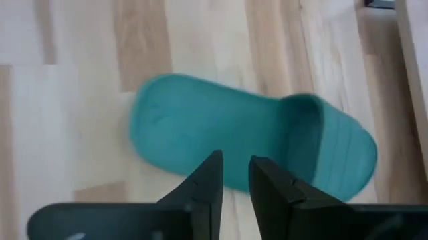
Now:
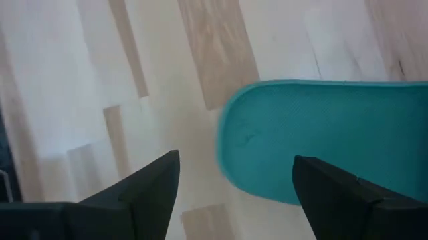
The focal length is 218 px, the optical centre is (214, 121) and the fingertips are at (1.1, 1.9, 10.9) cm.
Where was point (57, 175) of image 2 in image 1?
out of view
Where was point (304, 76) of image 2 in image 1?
[206, 78]
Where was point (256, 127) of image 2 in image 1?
[165, 111]
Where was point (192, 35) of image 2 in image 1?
[119, 19]
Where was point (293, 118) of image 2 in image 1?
[195, 109]
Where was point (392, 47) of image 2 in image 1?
[262, 74]
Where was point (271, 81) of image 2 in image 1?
[181, 74]
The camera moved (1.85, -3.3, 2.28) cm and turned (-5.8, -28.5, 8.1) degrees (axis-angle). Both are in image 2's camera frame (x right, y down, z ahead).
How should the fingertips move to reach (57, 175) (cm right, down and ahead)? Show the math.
Same point in image 1: out of view, so can't triangulate
Depth by eye ≈ 19.0 cm
Right of the camera ≈ -13.9 cm
Down from the camera ≈ 4.8 cm
Offset = (right, down, depth) - fingertips = (-13.9, 4.8, 19.0) - (1.1, 1.9, 10.9) = (-15.0, 2.9, 8.1) cm
Is that point where the fingertips would close? no
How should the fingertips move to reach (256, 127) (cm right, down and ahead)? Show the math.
Same point in image 1: (165, 111)
Lens distortion: small
Without the rotation = (165, 111) rotated by (5.8, 28.5, -8.1) degrees = (273, 87)
Parallax in y = 87 - 127 = -40 px
Pixels from centre = 87 - 121 = -34 px
Depth = (focal length · move down - pixels from centre · move ahead) / parallax = (218 · (-3.3) - (-34) · 2.28) / (-40) = (-719.4 - (-77.52)) / (-40) = -641.88 / (-40) = 16.0 cm
Right of the camera = (x - centre x) · depth / focal length = (256 - 214) · 16.0 / 218 = 3.1 cm
Down from the camera = (y - centre y) · depth / focal length = (127 - 121) · 16.0 / 218 = 0.4 cm
Offset = (right, down, depth) - fingertips = (3.1, 0.4, 16.0) - (1.1, 1.9, 10.9) = (2.0, -1.5, 5.1) cm
Is that point where the fingertips would close? no
